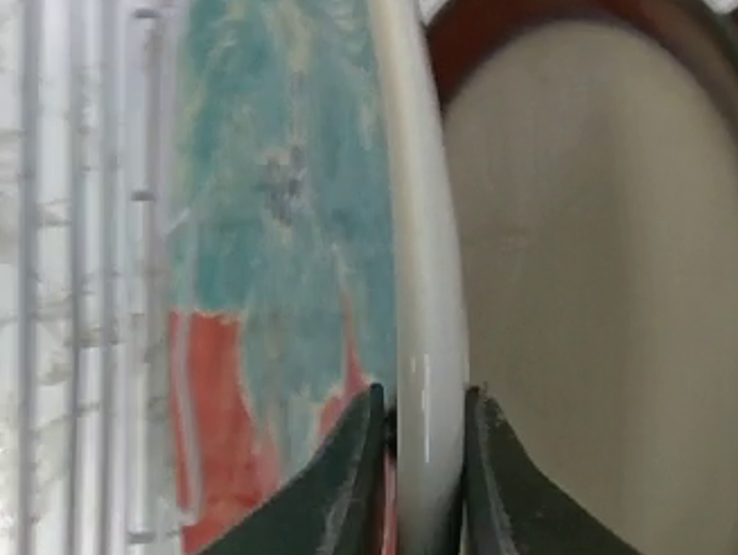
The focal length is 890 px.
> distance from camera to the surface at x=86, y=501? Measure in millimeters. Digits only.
303
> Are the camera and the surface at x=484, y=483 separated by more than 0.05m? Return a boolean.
true
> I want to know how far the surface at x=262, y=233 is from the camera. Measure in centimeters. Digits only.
23.5
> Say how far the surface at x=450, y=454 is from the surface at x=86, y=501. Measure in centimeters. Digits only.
22.7
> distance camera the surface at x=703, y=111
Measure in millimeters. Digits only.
168
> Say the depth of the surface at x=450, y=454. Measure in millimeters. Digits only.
109
